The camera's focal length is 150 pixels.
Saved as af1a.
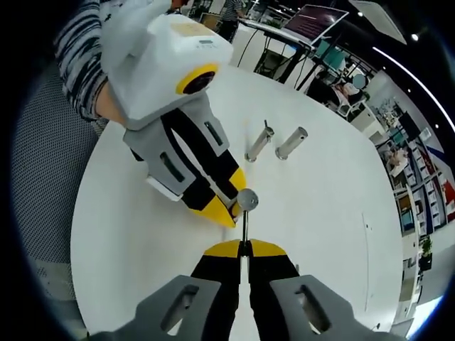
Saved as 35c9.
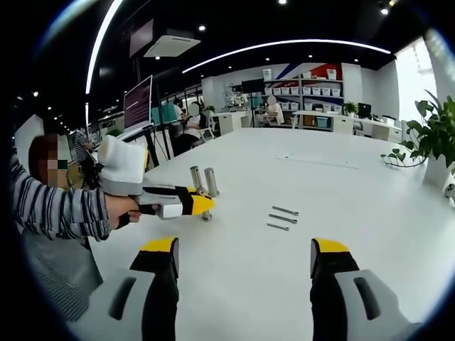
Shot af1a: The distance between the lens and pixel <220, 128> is 14.1 centimetres.
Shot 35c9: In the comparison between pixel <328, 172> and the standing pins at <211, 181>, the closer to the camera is the standing pins at <211, 181>.
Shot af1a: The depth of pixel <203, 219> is 16.6 centimetres.
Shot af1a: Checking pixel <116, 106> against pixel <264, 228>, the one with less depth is pixel <116, 106>.
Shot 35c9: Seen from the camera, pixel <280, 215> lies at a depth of 25.9 centimetres.
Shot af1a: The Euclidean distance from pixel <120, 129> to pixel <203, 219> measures 18.7 centimetres.
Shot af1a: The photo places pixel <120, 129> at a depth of 17.5 centimetres.
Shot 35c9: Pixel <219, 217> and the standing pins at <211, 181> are 8.4 centimetres apart.
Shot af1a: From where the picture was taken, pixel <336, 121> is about 48.0 centimetres away.
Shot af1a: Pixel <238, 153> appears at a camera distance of 22.8 centimetres.
